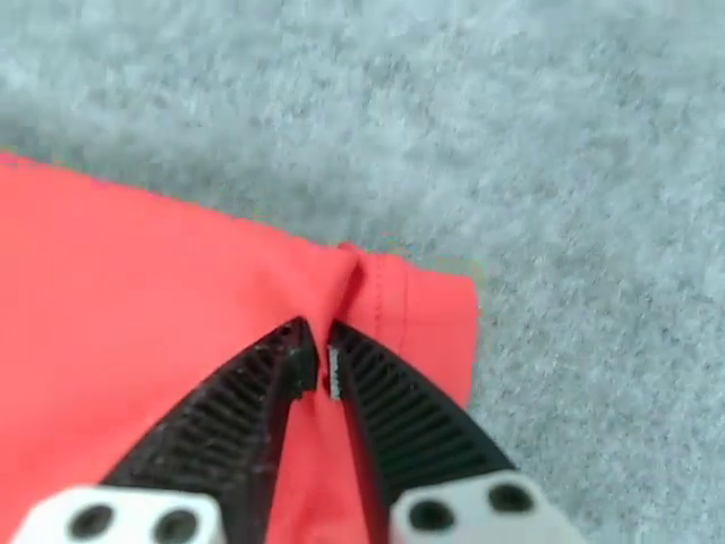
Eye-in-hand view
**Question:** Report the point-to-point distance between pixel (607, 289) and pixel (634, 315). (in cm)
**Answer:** About 1.5 centimetres.

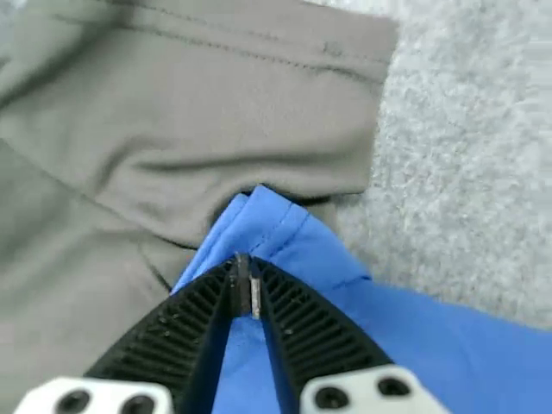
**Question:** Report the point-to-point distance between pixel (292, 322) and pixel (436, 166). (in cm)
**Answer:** About 7.7 centimetres.

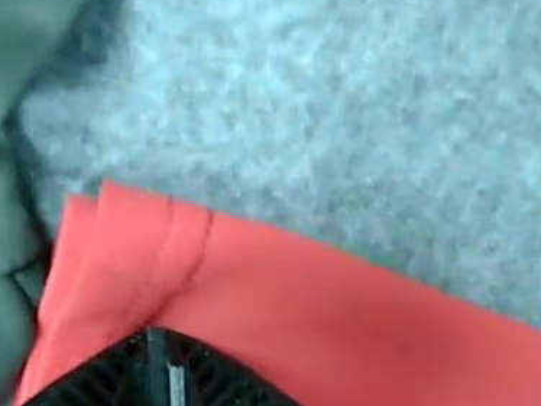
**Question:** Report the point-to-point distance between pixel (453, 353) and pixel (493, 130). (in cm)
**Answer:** About 4.1 centimetres.

